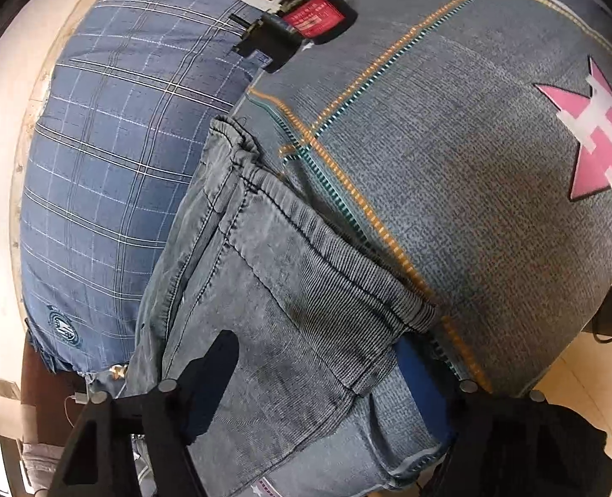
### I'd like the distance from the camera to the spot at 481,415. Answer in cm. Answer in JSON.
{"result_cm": 5}

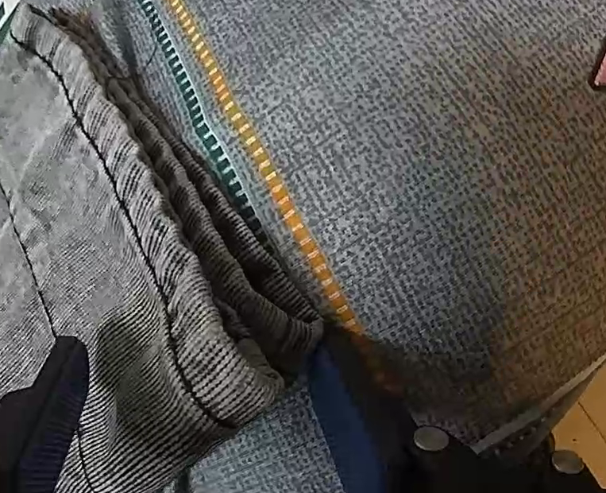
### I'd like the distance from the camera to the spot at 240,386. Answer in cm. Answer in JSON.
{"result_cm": 11}

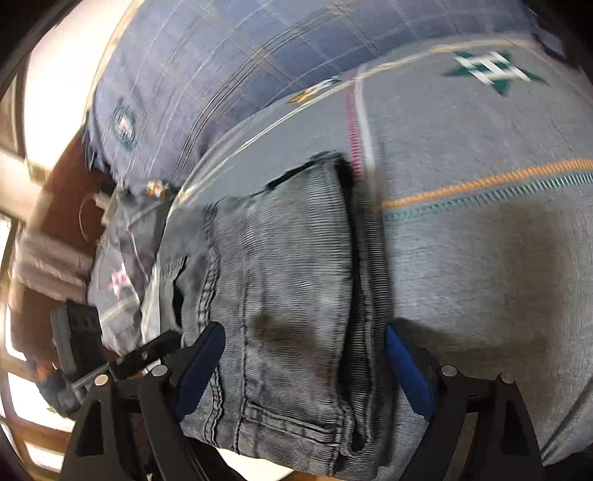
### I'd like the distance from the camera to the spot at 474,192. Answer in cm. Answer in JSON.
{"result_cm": 10}

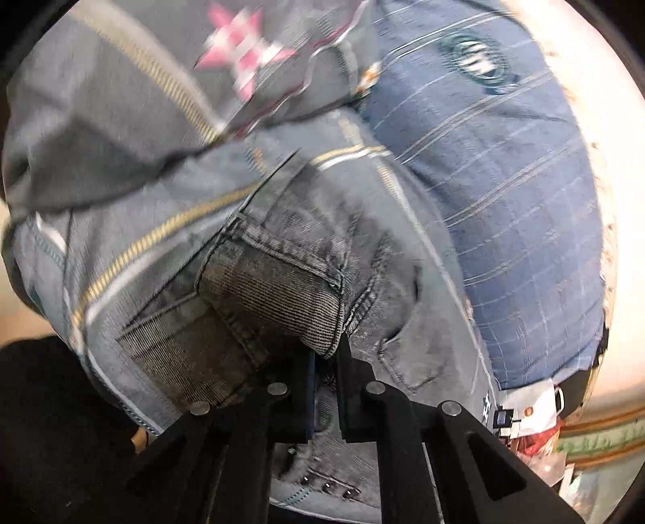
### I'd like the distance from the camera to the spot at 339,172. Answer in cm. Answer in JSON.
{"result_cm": 27}

